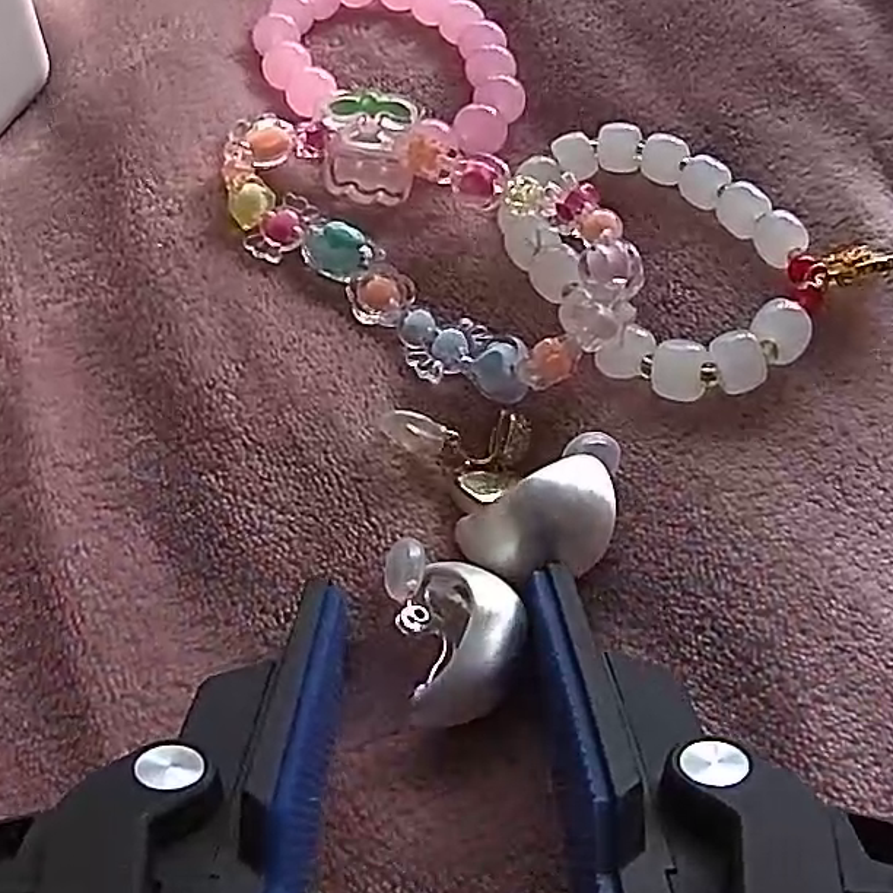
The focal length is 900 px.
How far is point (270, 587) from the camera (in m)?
0.126
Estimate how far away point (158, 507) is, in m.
0.134
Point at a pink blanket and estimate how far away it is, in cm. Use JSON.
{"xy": [62, 477], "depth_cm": 13.7}
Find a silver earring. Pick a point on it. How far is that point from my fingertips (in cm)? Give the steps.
Where the fingertips would meet: at (422, 610), depth ≈ 13.1 cm
Silver earring: at (467, 609), depth ≈ 11.7 cm
Forward = object depth - fingertip depth = 11.7 - 13.1 = -1.4 cm
Right of the fingertips ≈ 0.6 cm
Down from the fingertips ≈ -0.4 cm
Total distance = √(forward² + right² + down²) = √((-1.4)² + 0.6² + (-0.4)²) = 1.6 cm
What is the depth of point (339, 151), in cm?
18.2
